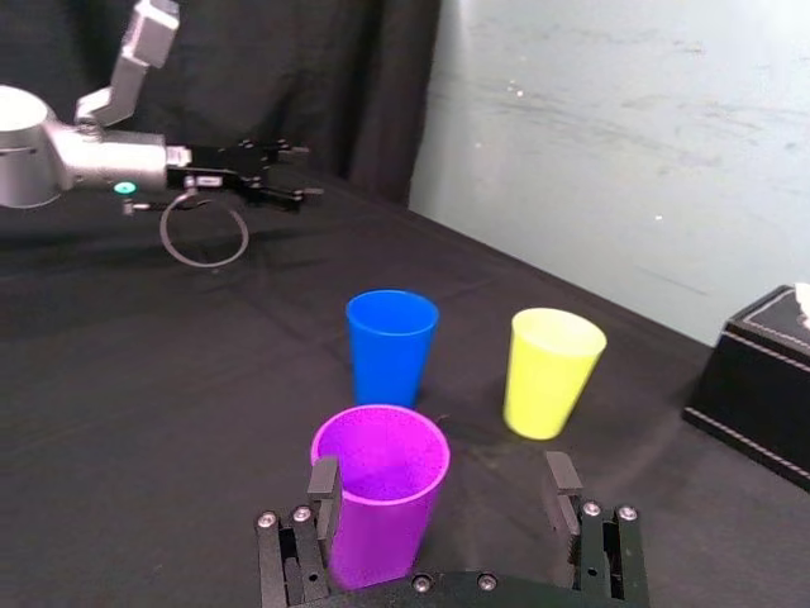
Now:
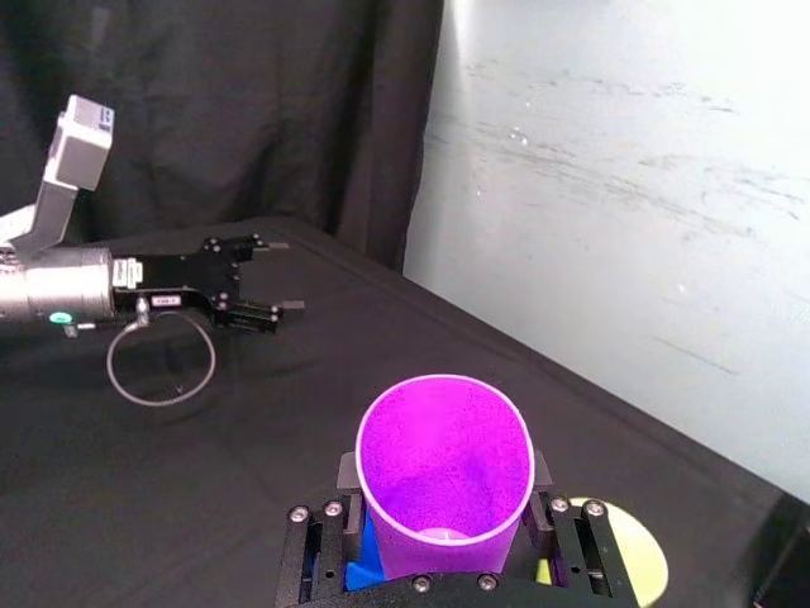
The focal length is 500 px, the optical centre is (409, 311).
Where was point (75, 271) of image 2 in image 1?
[139, 148]
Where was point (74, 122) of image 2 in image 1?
[150, 6]
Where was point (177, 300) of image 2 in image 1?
[218, 181]
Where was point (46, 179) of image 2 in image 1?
[123, 55]
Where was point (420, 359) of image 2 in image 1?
[421, 261]
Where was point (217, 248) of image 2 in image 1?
[249, 146]
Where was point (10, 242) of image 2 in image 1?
[92, 113]
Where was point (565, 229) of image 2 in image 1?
[555, 173]
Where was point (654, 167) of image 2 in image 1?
[634, 108]
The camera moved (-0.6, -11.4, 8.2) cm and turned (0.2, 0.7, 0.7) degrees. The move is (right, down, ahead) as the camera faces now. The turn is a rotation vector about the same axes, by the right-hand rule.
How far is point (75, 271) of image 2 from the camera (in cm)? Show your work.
Match in image 1: (139, 148)
Lens distortion: small
With the camera's turn undone = (139, 148) rotated by (-0.2, -0.7, -0.7) degrees = (129, 152)
Parallax in y = 152 - 271 = -119 px
Pixels from centre = 152 - 311 = -159 px
Depth = (focal length · move down - pixels from centre · move ahead) / parallax = (500 · (-11.4) - (-159) · 8.2) / (-119) = (-5700 - (-1303.8)) / (-119) = -4396.2 / (-119) = 36.9 cm
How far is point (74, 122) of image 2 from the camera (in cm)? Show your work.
Match in image 1: (150, 6)
Lens distortion: small
With the camera's turn undone = (150, 6) rotated by (-0.2, -0.7, -0.7) degrees = (139, 10)
Parallax in y = 10 - 122 = -112 px
Pixels from centre = 10 - 311 = -301 px
Depth = (focal length · move down - pixels from centre · move ahead) / parallax = (500 · (-11.4) - (-301) · 8.2) / (-112) = (-5700 - (-2468.2)) / (-112) = -3231.8 / (-112) = 28.9 cm
